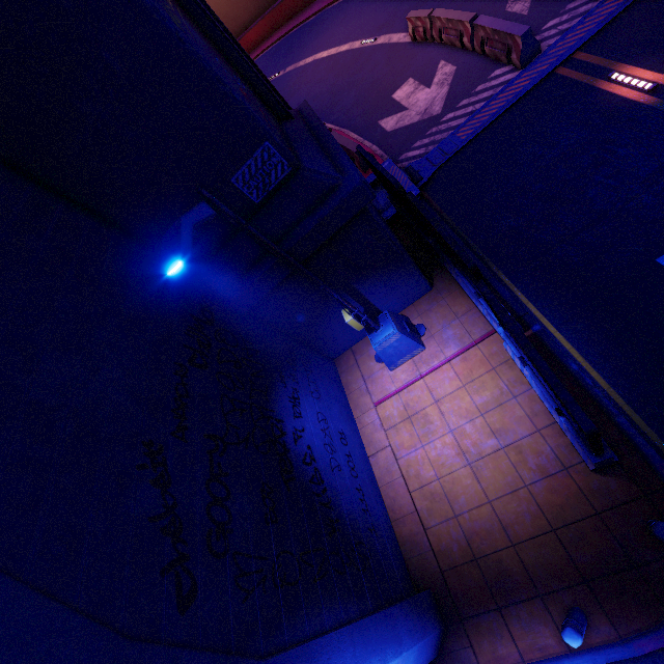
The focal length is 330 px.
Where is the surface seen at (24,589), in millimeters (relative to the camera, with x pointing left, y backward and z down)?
(2116, -2283, 1773)

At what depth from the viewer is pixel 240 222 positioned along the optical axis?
486cm

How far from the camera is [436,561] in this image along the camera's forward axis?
20.4 ft

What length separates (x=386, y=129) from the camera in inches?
507

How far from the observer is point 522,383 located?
6.47 m

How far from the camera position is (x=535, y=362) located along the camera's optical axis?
3912 millimetres

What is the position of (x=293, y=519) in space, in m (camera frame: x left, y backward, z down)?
(0.58, -4.95, 2.79)

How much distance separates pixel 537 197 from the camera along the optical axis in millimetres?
7965

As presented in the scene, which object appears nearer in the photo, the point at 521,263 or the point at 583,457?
the point at 583,457

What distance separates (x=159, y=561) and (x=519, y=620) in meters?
5.52

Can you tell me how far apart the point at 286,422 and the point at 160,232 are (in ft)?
13.6

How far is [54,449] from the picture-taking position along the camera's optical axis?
10.4 feet

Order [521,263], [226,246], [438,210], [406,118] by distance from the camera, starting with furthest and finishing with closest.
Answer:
1. [406,118]
2. [438,210]
3. [521,263]
4. [226,246]

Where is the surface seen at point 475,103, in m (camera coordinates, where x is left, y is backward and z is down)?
(-4.53, -10.47, -7.21)

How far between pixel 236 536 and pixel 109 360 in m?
2.69

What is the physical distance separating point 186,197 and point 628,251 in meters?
8.27

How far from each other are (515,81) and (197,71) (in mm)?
9648

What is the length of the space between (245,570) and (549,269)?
779 centimetres

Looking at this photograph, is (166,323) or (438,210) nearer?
(166,323)

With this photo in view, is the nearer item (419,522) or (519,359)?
(519,359)

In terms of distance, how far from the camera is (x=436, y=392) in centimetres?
745

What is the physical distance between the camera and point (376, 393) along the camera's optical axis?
8.38 metres

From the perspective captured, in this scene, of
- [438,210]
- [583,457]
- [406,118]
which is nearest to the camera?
[583,457]
